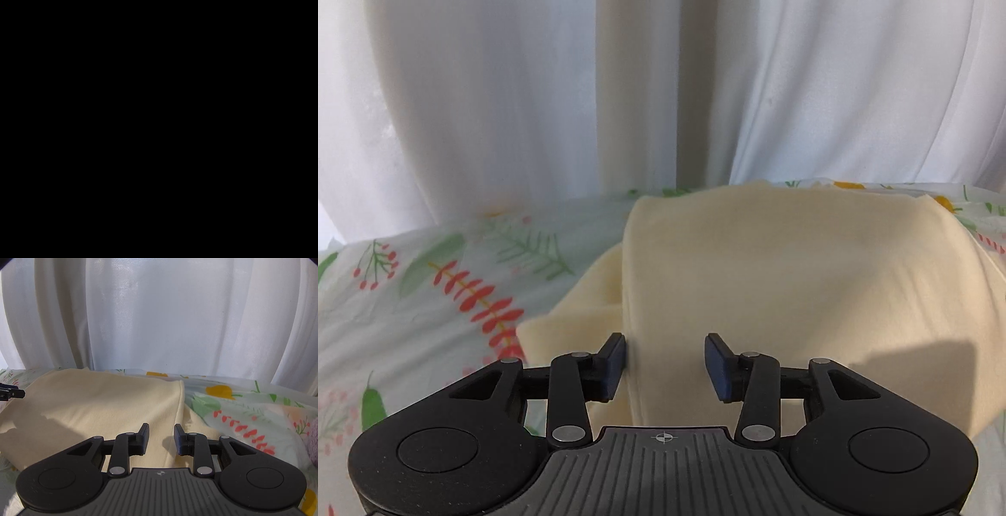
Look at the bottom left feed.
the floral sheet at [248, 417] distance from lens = 22.5 centimeters
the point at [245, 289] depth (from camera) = 21.2 centimeters
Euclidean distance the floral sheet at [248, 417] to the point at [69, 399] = 34.7 centimeters
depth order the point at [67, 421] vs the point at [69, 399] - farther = the point at [69, 399]
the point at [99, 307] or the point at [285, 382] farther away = the point at [285, 382]
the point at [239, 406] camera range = 25.1 centimeters
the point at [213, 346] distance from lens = 32.1 centimeters
